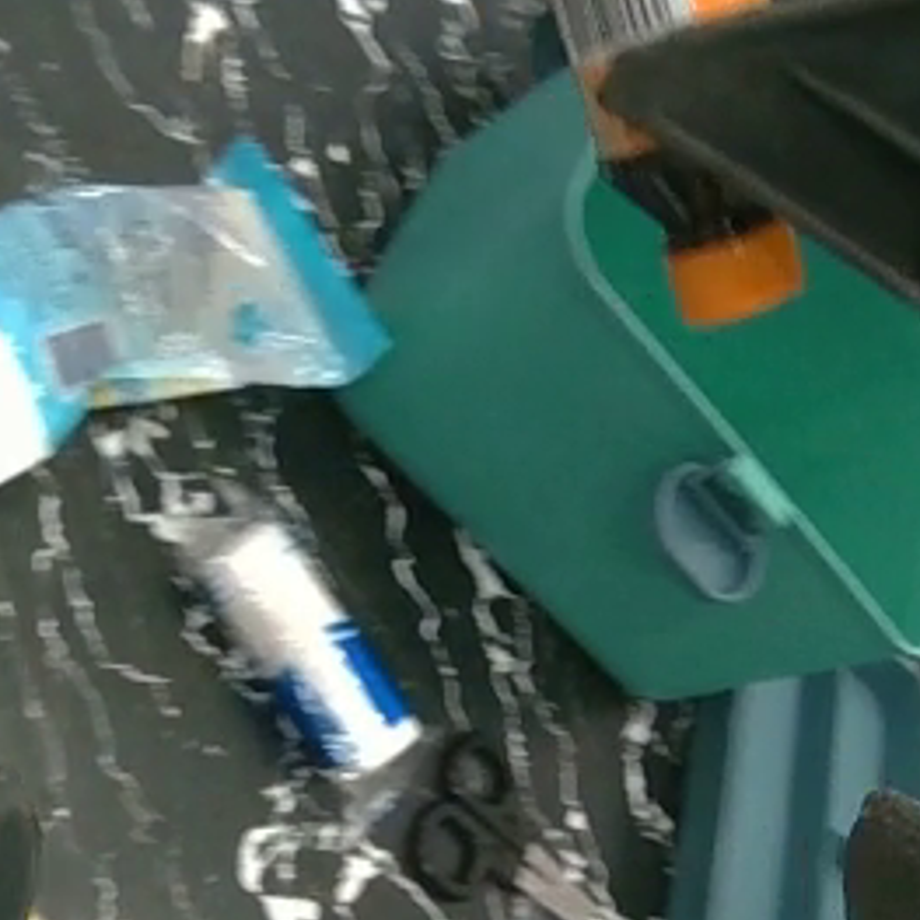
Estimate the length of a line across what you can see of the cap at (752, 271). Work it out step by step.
Physical size ≈ 2.7 cm
Endpoints: (676, 293), (798, 258)
Size in pixels = √((798 - 676)² + (293 - 258)²) = 127 px
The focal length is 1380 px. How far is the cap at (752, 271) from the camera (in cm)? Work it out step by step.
Depth = focal length × physical size / size in pixels = 1380 × 2.7 / 127 = 29.3 cm
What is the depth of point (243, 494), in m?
0.448
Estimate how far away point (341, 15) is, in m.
0.531
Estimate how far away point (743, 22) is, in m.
0.258
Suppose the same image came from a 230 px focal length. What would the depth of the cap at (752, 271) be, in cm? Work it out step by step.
Depth = focal length × physical size / size in pixels = 230 × 2.7 / 127 = 4.9 cm
